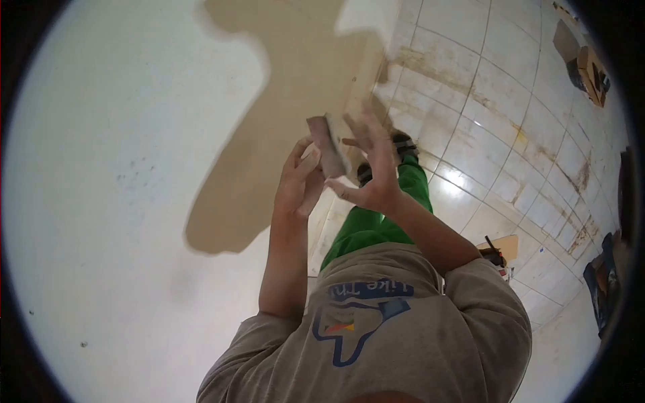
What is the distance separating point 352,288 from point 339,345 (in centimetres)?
13.8

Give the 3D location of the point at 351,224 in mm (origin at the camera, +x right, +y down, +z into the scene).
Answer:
(122, 98, 786)

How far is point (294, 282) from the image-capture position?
374 millimetres

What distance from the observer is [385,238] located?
1.755ft

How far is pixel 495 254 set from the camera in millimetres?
1080

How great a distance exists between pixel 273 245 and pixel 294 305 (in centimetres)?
14.0

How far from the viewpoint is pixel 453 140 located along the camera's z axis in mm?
938

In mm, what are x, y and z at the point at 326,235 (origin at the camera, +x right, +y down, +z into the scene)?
(56, 289, 1599)

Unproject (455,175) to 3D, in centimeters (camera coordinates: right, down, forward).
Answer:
(80.7, -13.8, 102.8)

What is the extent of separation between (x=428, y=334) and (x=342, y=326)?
0.410ft

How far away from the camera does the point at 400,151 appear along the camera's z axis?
3.544 feet

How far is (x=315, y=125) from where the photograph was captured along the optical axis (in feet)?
0.997

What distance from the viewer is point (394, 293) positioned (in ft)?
1.052

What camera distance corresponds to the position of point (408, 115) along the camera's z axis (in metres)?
0.986

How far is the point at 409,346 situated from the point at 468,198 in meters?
1.200

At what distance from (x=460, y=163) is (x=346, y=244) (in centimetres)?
89.3

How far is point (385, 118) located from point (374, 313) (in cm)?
103.1

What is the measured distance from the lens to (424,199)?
0.709m
